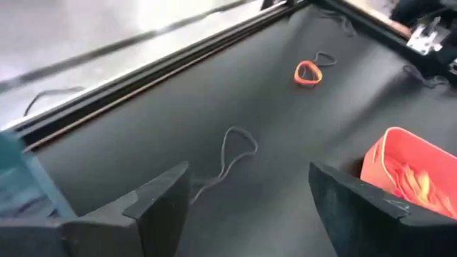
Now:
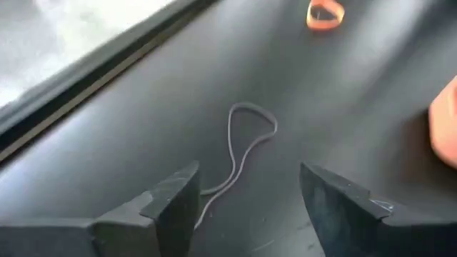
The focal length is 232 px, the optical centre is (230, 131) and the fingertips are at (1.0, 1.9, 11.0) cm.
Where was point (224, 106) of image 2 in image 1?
[220, 128]
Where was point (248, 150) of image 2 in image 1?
[234, 160]
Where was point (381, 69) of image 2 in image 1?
[343, 123]
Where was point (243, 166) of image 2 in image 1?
[229, 170]
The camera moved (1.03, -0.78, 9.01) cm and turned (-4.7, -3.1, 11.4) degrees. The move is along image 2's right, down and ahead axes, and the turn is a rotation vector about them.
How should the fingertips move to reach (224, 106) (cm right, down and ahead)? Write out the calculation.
In image 1: (220, 128)
Lens distortion: small
With the camera's turn undone = (220, 128) rotated by (4.7, 3.1, -11.4) degrees = (230, 110)
Disparity in x = 230 − 224 = 6 px, too small to triangulate
Estimated depth ≈ 24.2 cm
Right of the camera = (x − centre x) × depth / focal length = (224 − 230) × 24.2 / 232 = -0.6 cm
Down from the camera = (y − centre y) × depth / focal length = (106 − 131) × 24.2 / 232 = -2.6 cm
Offset = (right, down, depth) − fingertips = (-0.6, -2.6, 24.2) − (1.0, 1.9, 11.0) = (-1.6, -4.5, 13.2) cm
Is that point where the fingertips would close? no
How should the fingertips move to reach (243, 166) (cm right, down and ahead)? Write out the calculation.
In image 1: (229, 170)
Lens distortion: small
With the camera's turn undone = (229, 170) rotated by (4.7, 3.1, -11.4) degrees = (247, 149)
Disparity in y = 149 − 166 = -17 px
Pixels from centre = 149 − 131 = 18 px
Depth = (focal length × move down − pixels from centre × move ahead) / disparity = (232 × (-0.78) − 18 × 9.01) / (-17) = (-180.96 − 162.18) / (-17) = -343.14 / (-17) = 20.2 cm
Right of the camera = (x − centre x) × depth / focal length = (243 − 230) × 20.2 / 232 = 1.1 cm
Down from the camera = (y − centre y) × depth / focal length = (166 − 131) × 20.2 / 232 = 3.0 cm
Offset = (right, down, depth) − fingertips = (1.1, 3.0, 20.2) − (1.0, 1.9, 11.0) = (0.1, 1.1, 9.2) cm
Is that point where the fingertips would close? no
